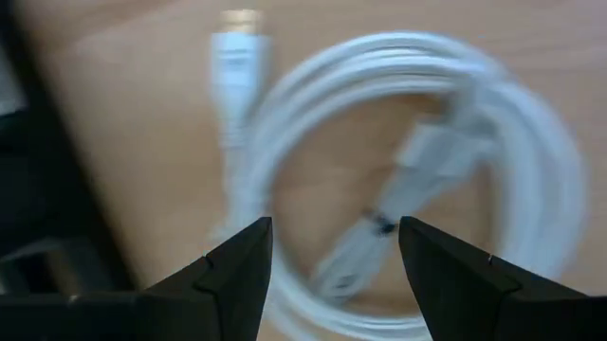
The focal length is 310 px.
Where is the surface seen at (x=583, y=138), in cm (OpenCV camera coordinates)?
(11.1, -1.4, 12.2)

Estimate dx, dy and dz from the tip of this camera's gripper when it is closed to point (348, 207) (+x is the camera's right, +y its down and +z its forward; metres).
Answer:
(0.011, -0.002, 0.040)

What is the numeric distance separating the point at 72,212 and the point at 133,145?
0.143 ft

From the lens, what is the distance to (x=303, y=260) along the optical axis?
163 millimetres

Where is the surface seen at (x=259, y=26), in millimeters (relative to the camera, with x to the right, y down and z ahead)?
(-21, -65, 135)

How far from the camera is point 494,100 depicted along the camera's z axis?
120 mm

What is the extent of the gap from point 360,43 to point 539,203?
10.1 centimetres

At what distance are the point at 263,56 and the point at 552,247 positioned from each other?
15.1 centimetres

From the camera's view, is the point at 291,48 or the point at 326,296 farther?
the point at 326,296

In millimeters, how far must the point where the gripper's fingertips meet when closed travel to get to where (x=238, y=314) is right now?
48

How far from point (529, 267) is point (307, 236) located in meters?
0.101

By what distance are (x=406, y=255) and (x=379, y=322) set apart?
2.92 inches

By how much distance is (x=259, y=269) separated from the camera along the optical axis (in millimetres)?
87

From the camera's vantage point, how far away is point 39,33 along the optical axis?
0.158m

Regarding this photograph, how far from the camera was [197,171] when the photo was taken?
0.531 ft

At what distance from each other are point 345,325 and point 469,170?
0.097 meters

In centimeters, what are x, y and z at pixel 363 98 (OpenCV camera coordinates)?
(2.5, -3.2, 13.1)

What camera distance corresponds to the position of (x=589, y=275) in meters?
0.136

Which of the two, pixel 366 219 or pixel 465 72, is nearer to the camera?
pixel 465 72

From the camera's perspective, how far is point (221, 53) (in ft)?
0.462

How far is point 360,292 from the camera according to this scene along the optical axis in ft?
0.520

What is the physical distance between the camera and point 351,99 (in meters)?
0.132

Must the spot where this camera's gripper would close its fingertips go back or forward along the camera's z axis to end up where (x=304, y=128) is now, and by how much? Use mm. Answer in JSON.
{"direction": "forward", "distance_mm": 30}

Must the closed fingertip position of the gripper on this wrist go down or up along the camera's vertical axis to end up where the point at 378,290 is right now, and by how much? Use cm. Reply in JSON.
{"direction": "down", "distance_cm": 4.1}

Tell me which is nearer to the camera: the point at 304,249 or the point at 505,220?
the point at 505,220
